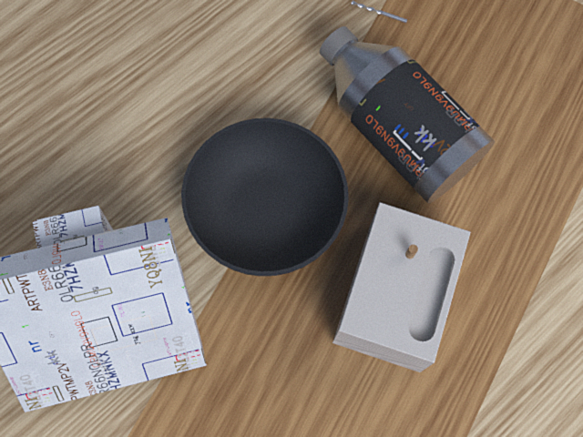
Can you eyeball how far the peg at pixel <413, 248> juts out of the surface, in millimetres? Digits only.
15

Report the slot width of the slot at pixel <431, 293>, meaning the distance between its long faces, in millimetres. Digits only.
19

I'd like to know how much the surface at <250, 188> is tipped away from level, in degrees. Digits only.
0

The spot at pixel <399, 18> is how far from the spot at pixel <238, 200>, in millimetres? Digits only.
214

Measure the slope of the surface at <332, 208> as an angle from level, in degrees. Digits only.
53

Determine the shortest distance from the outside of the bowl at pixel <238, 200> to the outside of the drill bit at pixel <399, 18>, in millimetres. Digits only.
143

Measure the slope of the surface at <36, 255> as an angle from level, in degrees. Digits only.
35

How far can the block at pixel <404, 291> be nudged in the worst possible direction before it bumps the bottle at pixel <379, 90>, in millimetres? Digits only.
21

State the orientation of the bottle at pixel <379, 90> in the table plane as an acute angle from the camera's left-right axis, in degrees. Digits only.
49

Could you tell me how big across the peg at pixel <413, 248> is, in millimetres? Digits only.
7

